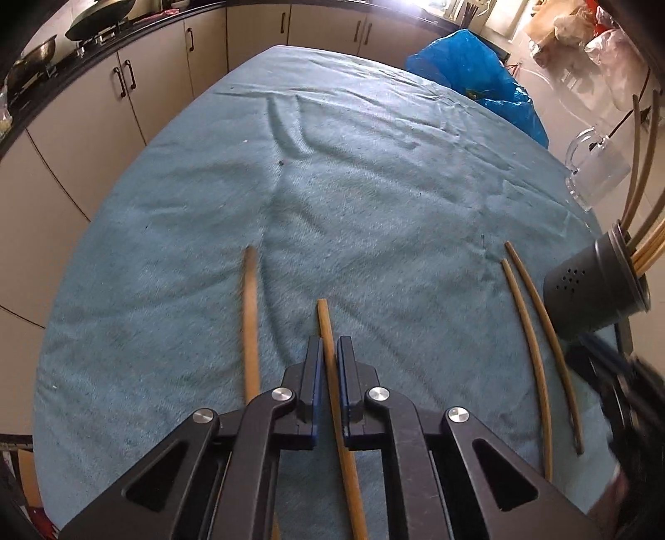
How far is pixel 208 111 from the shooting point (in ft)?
0.64

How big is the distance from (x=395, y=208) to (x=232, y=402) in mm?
162

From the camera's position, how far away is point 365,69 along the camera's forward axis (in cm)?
29.2

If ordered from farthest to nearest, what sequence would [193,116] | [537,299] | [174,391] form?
[193,116] → [537,299] → [174,391]

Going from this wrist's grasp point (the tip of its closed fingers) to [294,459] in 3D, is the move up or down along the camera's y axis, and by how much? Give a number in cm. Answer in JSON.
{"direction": "down", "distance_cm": 5.6}

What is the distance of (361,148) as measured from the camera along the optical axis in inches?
7.83

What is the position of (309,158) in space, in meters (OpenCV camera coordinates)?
(-0.016, -0.093, 0.183)

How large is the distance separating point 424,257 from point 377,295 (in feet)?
0.15

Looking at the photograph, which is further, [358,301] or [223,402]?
[358,301]

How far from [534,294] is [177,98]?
1331 mm

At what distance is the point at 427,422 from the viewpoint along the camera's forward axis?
0.07 meters

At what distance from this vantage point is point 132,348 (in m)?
0.11

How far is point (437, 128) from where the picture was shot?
24.5 centimetres

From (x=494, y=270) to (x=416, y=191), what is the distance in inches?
3.53

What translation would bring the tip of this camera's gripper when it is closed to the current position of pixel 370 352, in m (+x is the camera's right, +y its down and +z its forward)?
(0.022, 0.005, 0.002)

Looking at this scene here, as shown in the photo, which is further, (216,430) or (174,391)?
(174,391)

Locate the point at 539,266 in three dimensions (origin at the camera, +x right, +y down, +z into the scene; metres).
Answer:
(0.205, -0.012, 0.189)

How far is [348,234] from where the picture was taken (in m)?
0.16

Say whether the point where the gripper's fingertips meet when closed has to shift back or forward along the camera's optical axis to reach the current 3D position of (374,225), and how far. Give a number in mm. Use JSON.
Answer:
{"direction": "forward", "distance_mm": 36}

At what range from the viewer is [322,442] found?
10.9 cm

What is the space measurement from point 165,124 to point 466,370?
4.155ft

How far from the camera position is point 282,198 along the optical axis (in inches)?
6.40

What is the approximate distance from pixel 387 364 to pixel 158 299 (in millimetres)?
134

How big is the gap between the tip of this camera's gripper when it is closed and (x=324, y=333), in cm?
0.6

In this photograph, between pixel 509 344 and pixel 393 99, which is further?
pixel 393 99

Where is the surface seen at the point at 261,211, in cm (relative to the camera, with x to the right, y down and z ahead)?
(-4.4, -4.2, 15.6)

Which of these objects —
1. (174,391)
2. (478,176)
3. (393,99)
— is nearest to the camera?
(174,391)
